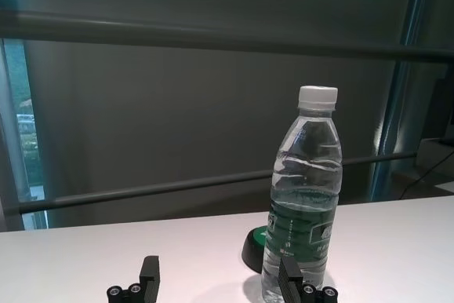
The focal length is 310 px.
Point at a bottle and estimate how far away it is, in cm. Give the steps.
Location: (308, 166)
Edge pixels: (271, 197), (336, 204)
Size in pixels = √((336 − 271)² + (204 − 197)²) = 65 px
Actual size ≈ 5.9 cm
Distance = focal length × actual size ÷ size in pixels = 310 × 5.9 ÷ 65 = 28.1 cm
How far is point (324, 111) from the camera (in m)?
0.26
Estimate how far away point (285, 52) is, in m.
0.77
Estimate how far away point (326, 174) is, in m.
0.27
